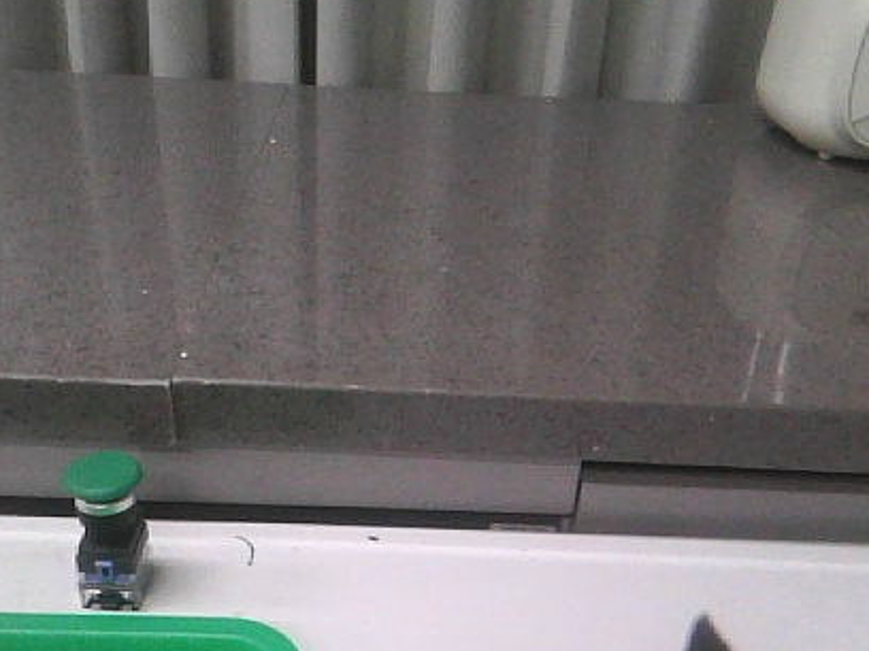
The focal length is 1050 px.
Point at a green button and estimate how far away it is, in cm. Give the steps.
Location: (101, 479)
Edge pixels: (66, 487), (140, 468)
Apparent size = sqrt((140 - 66)**2 + (487 - 468)**2) = 76 px
True size ~ 3.6 cm
Distance = focal length * true size / apparent size = 1050 * 3.6 / 76 = 49.7 cm
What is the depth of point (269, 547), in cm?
58.5
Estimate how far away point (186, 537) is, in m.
0.59
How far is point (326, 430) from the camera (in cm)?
56.5
